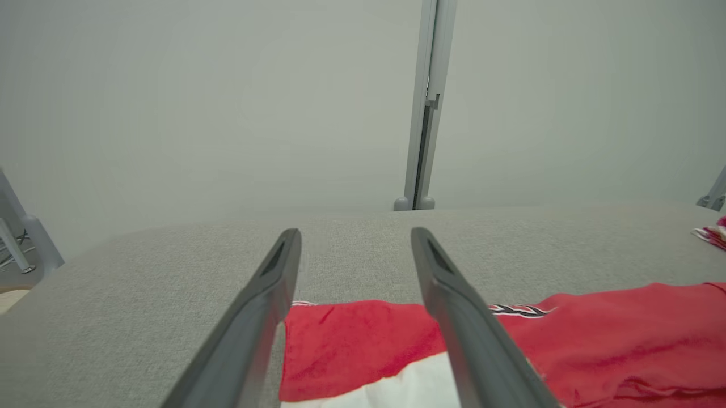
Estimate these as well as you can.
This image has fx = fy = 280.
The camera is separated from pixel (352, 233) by 14.7 inches.
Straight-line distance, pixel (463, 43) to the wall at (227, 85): 20.9 inches.
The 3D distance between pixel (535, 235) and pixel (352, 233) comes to 9.6 inches.
